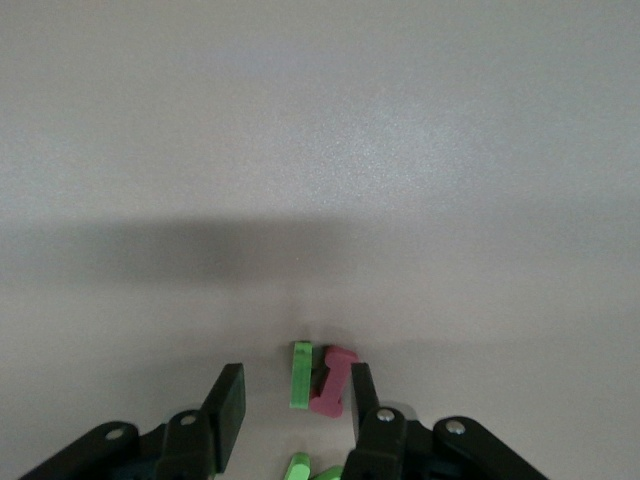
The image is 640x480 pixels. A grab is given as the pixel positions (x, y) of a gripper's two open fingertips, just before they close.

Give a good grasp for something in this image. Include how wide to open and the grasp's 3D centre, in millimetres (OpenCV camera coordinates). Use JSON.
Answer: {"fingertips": [[268, 366], [333, 369]], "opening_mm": 31, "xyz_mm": [-10, 59, 182]}

